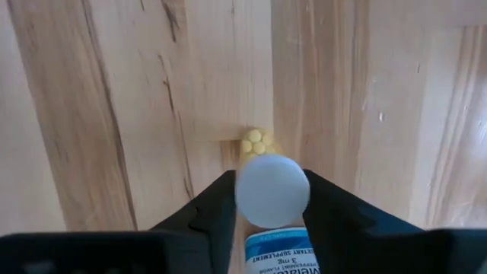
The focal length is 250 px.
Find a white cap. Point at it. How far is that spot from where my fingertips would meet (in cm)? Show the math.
Where the fingertips would meet: at (272, 179), depth ≈ 10.9 cm
White cap: at (272, 183), depth ≈ 8.5 cm
Ahead = object depth - fingertip depth = 8.5 - 10.9 = -2.4 cm
Right of the fingertips ≈ -0.2 cm
Down from the fingertips ≈ -0.2 cm
Straight-line distance = √(ahead² + right² + down²) = √((-2.4)² + (-0.2)² + (-0.2)²) = 2.4 cm
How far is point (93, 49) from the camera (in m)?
0.13
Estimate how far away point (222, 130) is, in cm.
14.2
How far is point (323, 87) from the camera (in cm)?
13.8
